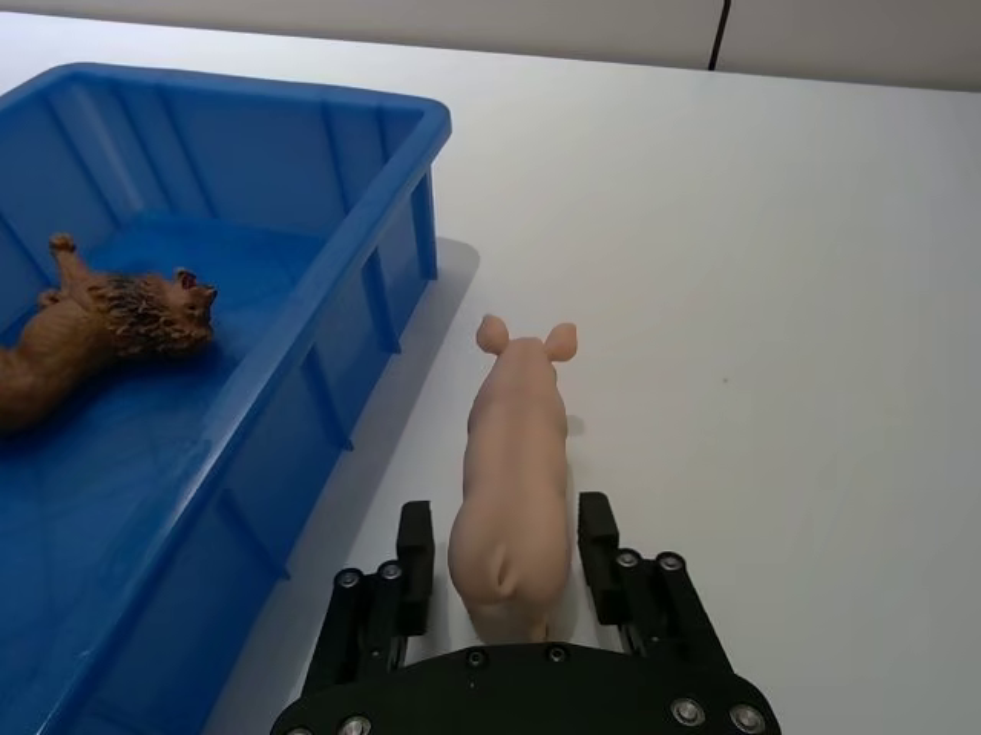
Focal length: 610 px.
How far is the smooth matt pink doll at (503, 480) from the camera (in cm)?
16.3
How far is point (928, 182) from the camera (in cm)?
32.3
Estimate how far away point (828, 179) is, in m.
0.327
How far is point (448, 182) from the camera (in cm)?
33.0
